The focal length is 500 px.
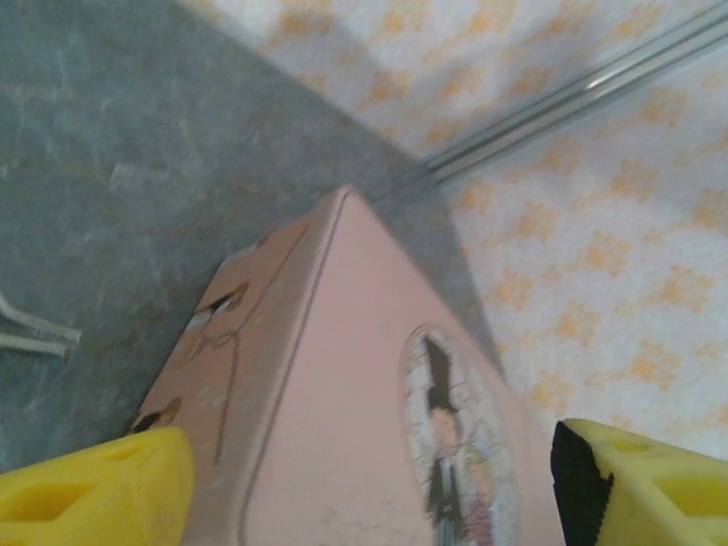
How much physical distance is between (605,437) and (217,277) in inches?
8.39

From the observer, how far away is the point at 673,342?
0.557 meters

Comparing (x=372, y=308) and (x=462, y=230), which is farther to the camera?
(x=462, y=230)

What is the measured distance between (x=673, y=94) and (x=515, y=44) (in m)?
0.216

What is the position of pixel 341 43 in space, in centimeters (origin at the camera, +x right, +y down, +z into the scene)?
(-2.0, -21.3, 45.4)

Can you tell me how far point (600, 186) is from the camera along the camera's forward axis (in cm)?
61.5

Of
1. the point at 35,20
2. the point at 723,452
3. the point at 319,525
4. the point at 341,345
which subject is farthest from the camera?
the point at 723,452

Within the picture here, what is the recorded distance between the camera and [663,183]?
22.71 inches

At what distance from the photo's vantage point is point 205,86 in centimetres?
31.9

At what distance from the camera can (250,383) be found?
158mm

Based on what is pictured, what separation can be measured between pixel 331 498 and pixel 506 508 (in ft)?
0.466

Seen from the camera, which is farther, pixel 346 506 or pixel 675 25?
pixel 675 25

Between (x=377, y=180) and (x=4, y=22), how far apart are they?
1.084ft

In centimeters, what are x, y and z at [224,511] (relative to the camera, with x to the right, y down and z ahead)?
(-3.4, 5.8, 12.0)

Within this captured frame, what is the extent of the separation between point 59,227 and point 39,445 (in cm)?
8.6

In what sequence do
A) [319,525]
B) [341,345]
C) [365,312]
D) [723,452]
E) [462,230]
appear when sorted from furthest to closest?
[462,230]
[723,452]
[365,312]
[341,345]
[319,525]

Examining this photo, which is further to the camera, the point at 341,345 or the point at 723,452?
the point at 723,452

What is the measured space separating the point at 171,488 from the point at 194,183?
22.1 cm

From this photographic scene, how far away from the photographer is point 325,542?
139 millimetres

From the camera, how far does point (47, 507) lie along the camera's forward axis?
0.075m

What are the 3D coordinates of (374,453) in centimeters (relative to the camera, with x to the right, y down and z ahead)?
(0.4, 6.3, 17.5)

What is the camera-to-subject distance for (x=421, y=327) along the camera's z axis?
24.5 centimetres

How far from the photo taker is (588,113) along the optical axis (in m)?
0.627
